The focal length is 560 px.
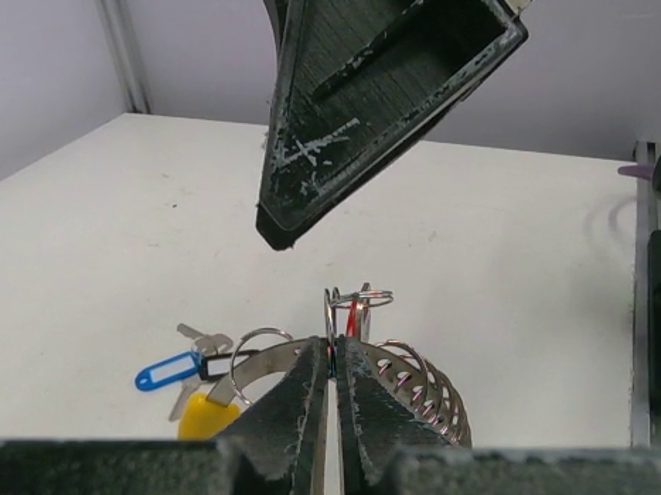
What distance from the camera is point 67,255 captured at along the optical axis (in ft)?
1.74

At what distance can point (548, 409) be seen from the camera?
33.6 cm

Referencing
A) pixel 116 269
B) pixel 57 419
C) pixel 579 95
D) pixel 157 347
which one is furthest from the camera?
pixel 579 95

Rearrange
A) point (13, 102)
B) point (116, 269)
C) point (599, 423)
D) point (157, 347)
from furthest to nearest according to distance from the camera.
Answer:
point (13, 102) → point (116, 269) → point (157, 347) → point (599, 423)

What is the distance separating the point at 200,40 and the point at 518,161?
0.48m

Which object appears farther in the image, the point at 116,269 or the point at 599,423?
the point at 116,269

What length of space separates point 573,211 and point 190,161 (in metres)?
0.44

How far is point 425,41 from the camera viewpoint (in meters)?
0.16

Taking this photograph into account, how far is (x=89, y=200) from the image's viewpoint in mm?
620

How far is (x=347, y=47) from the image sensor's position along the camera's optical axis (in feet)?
0.51

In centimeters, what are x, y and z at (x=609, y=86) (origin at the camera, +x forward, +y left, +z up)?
(62.2, -31.1, 17.9)

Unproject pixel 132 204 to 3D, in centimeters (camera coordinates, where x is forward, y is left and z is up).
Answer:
(60.5, 21.4, 4.6)

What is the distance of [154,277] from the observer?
0.49 meters

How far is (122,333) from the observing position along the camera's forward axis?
428 mm

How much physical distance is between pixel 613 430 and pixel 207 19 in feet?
2.35

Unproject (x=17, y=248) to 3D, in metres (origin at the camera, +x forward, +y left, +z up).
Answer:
(0.547, 0.308, -0.001)

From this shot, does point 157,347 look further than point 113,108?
No

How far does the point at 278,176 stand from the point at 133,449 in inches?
4.75

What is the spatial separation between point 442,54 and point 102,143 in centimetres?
69.4

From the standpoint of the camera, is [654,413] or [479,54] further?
[654,413]

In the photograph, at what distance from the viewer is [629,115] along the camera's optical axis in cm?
62.8

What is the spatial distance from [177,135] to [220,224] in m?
0.26

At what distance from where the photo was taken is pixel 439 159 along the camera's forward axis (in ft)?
2.08
